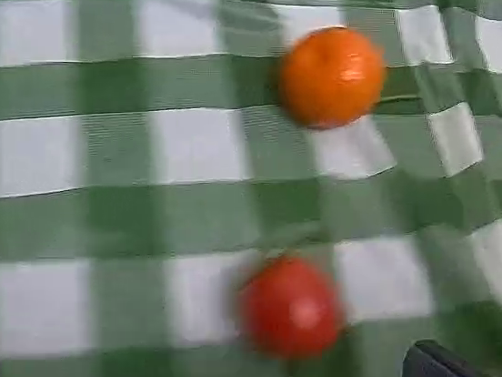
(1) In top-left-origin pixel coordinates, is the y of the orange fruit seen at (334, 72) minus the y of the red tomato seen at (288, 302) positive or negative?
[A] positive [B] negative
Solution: B
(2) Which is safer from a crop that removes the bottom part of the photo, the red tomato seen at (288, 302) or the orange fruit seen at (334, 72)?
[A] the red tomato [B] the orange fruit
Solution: B
